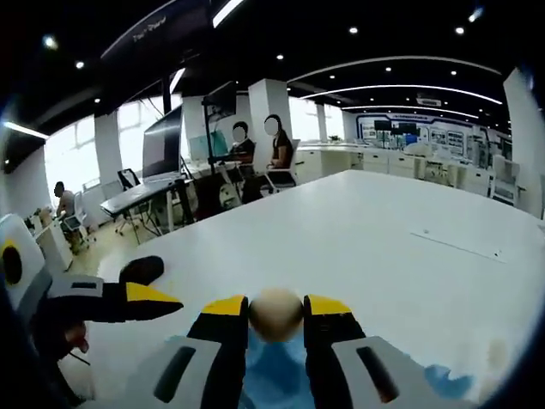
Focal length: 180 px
The range offset of the spot at (x=399, y=263) beyond the spot at (x=354, y=344) is 18 cm.
Relative to the camera, the spot at (x=266, y=115) sits at a depth of 402 cm.
The distance from the camera to the spot at (x=246, y=118) is 500 cm.
The estimated depth of the spot at (x=304, y=238) from the camera is 34 cm.
The distance separating the spot at (x=266, y=115) and the spot at (x=246, y=118) is roughly 124 cm.
The spot at (x=307, y=300) has a depth from the camera of 10 cm.
The scene depth at the spot at (x=336, y=69) is 348 cm.
